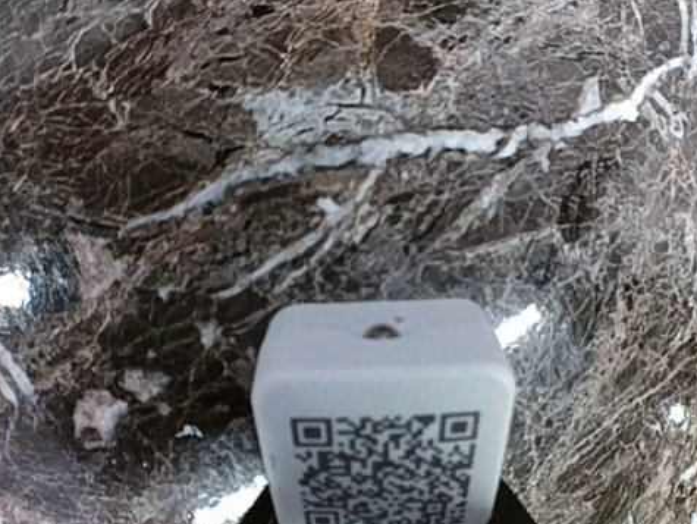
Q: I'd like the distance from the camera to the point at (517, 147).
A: 125mm
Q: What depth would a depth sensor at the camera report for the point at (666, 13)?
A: 134mm
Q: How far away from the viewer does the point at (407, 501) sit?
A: 71mm
